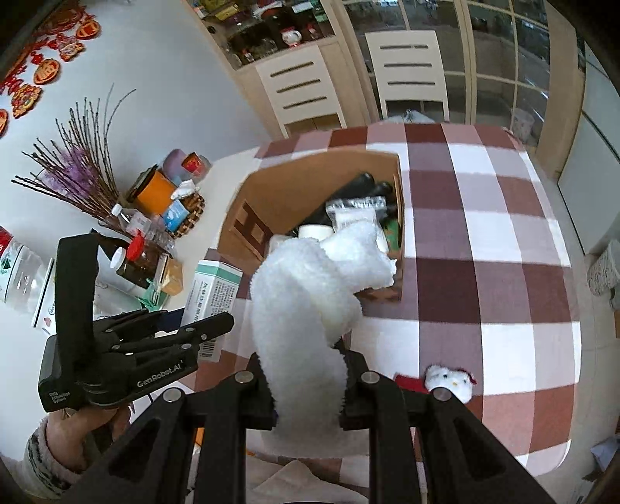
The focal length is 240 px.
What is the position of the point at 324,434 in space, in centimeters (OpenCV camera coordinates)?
(0.6, 6.3, 7.2)

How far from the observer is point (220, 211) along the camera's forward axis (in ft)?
1.665

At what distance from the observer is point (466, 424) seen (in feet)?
0.163

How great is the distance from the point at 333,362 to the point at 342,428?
0.087 feet

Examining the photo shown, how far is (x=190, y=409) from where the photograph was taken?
0.064 m

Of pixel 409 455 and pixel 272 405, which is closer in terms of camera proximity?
pixel 409 455

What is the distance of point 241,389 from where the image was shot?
71mm

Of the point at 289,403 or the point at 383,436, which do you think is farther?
the point at 289,403

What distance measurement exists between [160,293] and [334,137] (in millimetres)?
520

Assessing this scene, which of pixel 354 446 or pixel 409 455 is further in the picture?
pixel 354 446

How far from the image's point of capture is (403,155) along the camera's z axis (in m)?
0.421

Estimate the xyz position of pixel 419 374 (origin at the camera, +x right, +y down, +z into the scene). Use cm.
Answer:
(14.7, 14.6, 26.3)

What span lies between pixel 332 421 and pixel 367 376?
0.068 ft

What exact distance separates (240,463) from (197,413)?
0.028 m

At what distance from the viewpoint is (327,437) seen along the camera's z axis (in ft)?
0.236

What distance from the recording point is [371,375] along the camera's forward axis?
76mm

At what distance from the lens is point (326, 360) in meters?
0.078
